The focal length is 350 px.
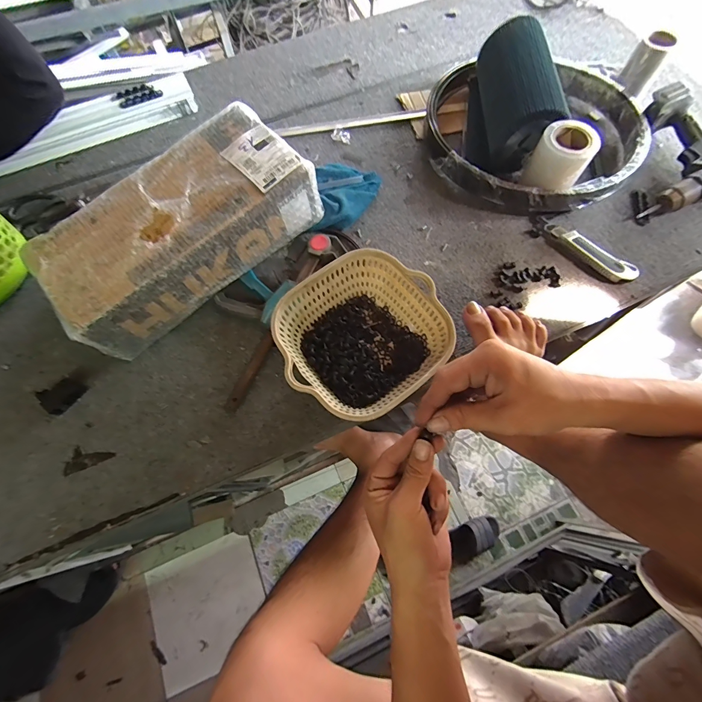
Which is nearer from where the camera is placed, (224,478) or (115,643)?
(224,478)

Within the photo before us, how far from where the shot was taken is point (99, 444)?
48.0cm

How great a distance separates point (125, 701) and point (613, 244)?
208.9cm

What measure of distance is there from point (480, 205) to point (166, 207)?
0.51 m

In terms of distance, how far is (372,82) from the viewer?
75.9cm

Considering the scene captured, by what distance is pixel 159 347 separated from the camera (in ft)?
1.75

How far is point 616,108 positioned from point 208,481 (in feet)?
3.17

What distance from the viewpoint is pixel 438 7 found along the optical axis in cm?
86.0

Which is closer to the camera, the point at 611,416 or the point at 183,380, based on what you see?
the point at 611,416

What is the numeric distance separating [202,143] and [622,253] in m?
0.68

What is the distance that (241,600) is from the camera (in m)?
1.36

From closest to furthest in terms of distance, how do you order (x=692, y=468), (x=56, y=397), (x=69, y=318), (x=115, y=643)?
1. (x=692, y=468)
2. (x=69, y=318)
3. (x=56, y=397)
4. (x=115, y=643)

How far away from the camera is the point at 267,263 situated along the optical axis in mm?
578

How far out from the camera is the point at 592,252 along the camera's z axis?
1.809 feet

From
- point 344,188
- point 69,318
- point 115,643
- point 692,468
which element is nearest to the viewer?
point 692,468

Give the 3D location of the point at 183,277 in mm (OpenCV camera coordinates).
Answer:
(-223, -98, 460)

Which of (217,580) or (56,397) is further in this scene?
(217,580)

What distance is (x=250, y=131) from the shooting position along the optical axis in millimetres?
495

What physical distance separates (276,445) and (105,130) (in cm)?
74.1

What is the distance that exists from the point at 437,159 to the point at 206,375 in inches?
21.38

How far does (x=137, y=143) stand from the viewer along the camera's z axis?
2.322ft

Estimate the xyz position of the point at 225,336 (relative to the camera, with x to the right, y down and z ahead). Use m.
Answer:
(-0.193, -0.023, 0.531)

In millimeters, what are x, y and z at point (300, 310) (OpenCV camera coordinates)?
(-71, -57, 481)
